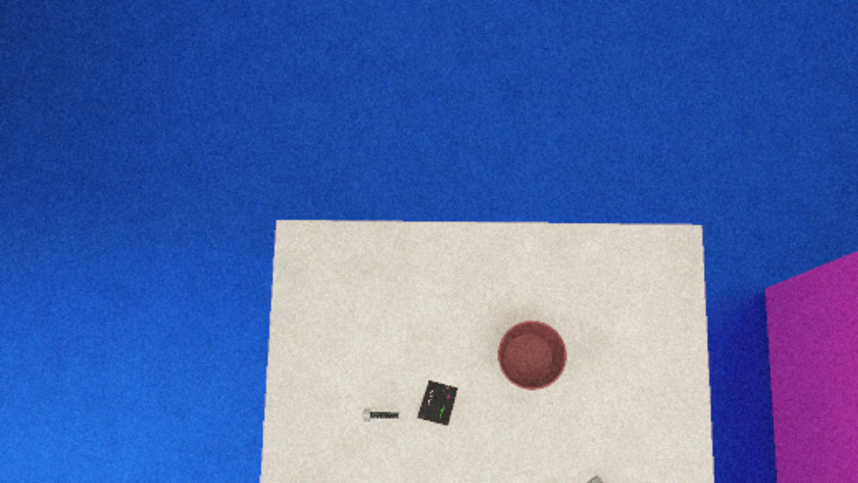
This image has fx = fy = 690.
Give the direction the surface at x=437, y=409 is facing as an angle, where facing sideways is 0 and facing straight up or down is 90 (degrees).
~54 degrees.
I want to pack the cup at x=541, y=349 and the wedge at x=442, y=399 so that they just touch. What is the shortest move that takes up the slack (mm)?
~72 mm.
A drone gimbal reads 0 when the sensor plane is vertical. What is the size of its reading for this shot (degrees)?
~76 degrees.
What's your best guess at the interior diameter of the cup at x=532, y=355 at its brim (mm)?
~89 mm.
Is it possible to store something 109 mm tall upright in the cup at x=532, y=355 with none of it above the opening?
No.
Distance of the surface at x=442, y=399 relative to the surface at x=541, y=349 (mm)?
~161 mm.
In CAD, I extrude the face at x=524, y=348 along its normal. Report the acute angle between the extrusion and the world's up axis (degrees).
~0 degrees.
